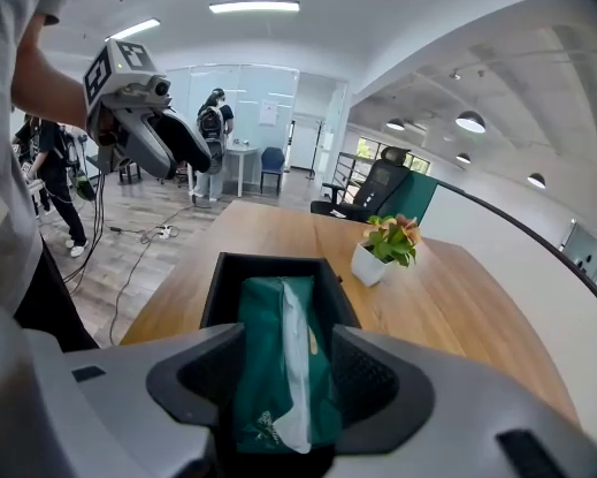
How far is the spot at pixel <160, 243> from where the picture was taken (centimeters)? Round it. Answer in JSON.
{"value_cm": 140}
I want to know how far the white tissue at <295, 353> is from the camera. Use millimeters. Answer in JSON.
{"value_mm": 110}
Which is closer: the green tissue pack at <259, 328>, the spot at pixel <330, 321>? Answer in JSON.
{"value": "green tissue pack at <259, 328>"}
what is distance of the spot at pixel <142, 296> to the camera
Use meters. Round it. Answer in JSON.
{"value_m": 0.91}
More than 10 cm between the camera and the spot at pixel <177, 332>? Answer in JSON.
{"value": true}
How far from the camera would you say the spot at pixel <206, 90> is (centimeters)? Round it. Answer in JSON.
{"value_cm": 262}
